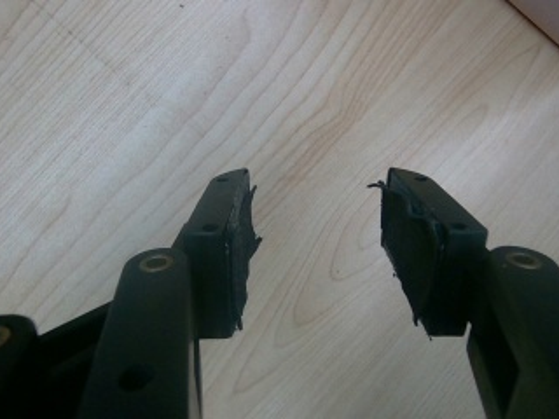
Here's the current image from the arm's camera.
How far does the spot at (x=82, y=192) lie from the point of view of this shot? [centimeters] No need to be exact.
20cm

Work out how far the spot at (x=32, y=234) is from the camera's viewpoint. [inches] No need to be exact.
8in

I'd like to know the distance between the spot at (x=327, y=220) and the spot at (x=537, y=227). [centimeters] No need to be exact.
11cm

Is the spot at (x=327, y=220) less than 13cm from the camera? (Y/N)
N

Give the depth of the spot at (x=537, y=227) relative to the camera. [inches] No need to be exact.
8in

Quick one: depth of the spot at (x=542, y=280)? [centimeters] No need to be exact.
7cm

